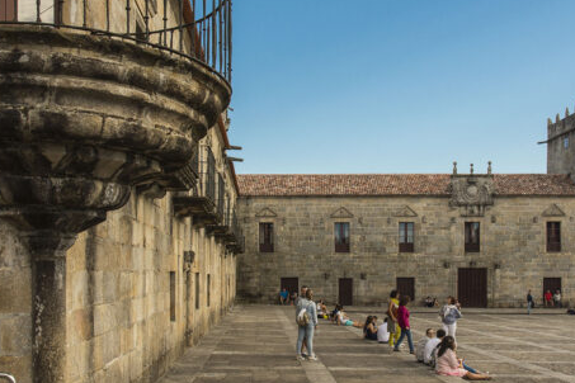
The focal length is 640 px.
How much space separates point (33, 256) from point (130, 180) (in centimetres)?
102

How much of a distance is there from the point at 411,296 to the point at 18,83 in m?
33.0

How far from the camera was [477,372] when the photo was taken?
11.7 metres

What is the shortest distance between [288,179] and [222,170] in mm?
14647

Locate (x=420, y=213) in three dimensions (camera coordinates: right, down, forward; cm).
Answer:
(754, 125, 3579)

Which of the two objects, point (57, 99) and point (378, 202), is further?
point (378, 202)

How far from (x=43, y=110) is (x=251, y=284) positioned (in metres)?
32.3

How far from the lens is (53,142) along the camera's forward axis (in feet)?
16.4

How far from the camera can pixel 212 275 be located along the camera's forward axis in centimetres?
2144

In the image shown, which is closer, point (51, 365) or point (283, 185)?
point (51, 365)

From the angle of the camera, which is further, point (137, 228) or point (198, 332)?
point (198, 332)

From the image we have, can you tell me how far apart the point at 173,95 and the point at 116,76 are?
553 mm

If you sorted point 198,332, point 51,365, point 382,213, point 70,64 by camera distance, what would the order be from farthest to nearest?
point 382,213 → point 198,332 → point 51,365 → point 70,64

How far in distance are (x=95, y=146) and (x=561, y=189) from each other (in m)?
35.3

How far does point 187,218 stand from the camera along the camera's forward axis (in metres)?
14.8

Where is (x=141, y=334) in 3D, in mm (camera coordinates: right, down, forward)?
(-2055, 2016, 9303)

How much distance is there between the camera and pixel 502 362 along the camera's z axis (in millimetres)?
13349

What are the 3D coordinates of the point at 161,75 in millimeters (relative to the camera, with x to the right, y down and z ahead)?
(-999, -930, 5140)

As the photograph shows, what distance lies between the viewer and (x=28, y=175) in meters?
5.24

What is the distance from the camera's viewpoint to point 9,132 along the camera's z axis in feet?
15.9

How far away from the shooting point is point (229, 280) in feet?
99.6

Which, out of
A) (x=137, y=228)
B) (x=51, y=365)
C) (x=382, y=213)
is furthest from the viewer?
(x=382, y=213)

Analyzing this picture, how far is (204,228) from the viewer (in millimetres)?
18777
